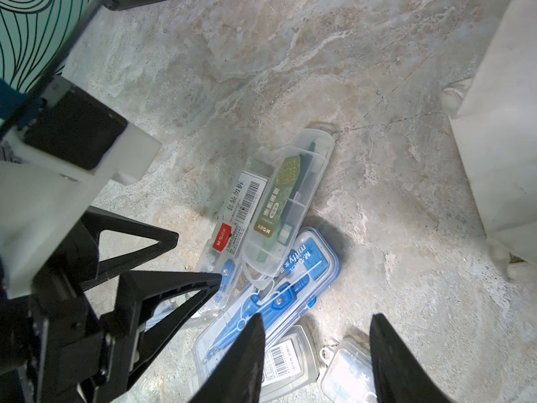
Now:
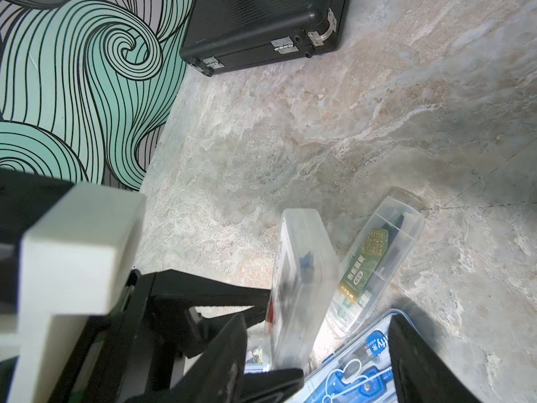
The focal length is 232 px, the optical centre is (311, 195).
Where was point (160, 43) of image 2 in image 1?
out of view
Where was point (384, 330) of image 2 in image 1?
[297, 247]
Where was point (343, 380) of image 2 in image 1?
[258, 302]
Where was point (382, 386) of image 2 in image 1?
[293, 296]
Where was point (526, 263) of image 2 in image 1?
[417, 168]
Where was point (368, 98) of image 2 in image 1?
[285, 28]
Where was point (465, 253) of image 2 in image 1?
[369, 167]
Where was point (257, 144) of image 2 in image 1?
[173, 85]
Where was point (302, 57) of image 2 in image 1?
out of view
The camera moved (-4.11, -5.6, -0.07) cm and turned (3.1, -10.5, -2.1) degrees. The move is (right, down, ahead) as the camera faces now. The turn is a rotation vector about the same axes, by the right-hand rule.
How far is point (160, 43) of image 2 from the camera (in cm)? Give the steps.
In image 1: out of view, so can't triangulate
Depth by eye ~ 51.4 cm
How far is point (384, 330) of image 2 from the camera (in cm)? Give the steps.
In image 1: (297, 247)
Lens distortion: small, but non-square pixels can throw off triangulation
Depth by eye ~ 20.6 cm
